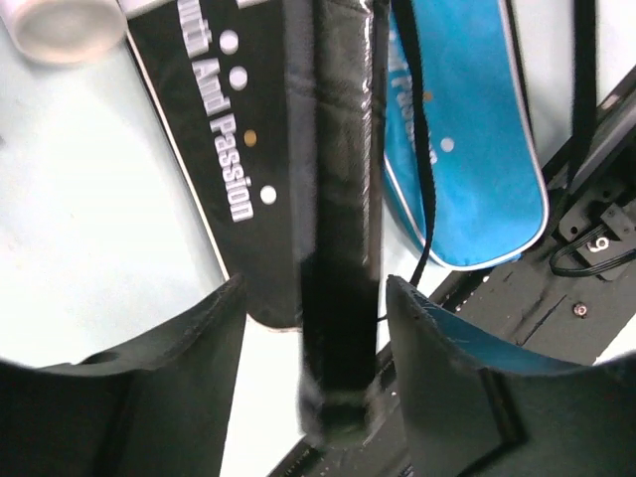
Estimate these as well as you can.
**Question:** In this wrist-cam shot, is the black strap seen at (424, 166) on the left or the right side of the fingers?
**Answer:** Right

**Question:** In image terms, is the blue bag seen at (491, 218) left of the end effector?
**Answer:** No

**Question:** How far ahead of the fingertips is the black strap seen at (424, 166), measured along the gripper's pointing direction?
**Answer:** ~5.5 inches

